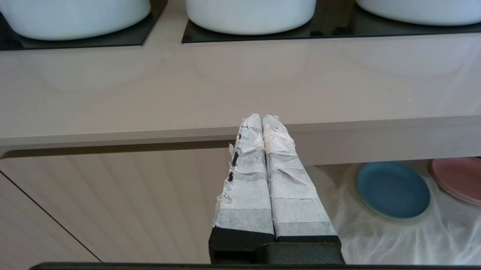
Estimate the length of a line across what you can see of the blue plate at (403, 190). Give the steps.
Physical size ≈ 19.4 cm
Edges: (357, 190), (429, 190)
Size in the image = 429 − 357 = 72 px
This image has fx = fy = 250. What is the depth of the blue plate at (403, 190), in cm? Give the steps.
Distance from the camera = focal length × physical size / size in the image = 250 × 19.4 / 72 = 67.4 cm
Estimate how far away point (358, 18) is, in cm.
59.5
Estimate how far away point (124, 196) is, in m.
0.409
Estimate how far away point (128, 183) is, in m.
0.386
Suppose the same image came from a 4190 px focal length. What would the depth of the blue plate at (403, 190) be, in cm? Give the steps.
Distance from the camera = focal length × physical size / size in the image = 4190 × 19.4 / 72 = 1129.0 cm
